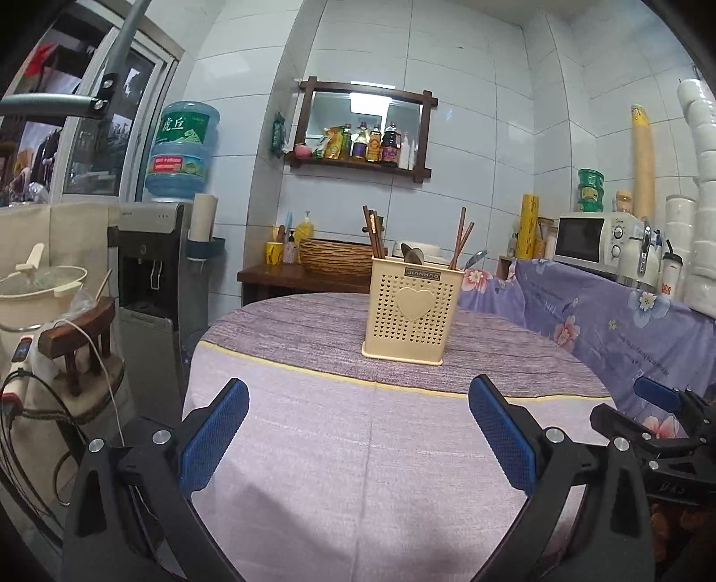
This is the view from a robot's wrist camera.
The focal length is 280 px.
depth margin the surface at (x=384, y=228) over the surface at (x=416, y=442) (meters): 1.18
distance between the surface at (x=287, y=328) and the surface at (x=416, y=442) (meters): 0.33
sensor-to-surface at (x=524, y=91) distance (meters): 1.18
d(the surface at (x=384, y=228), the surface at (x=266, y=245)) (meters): 0.62
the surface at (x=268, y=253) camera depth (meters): 1.26
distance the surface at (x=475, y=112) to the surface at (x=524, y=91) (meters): 0.50
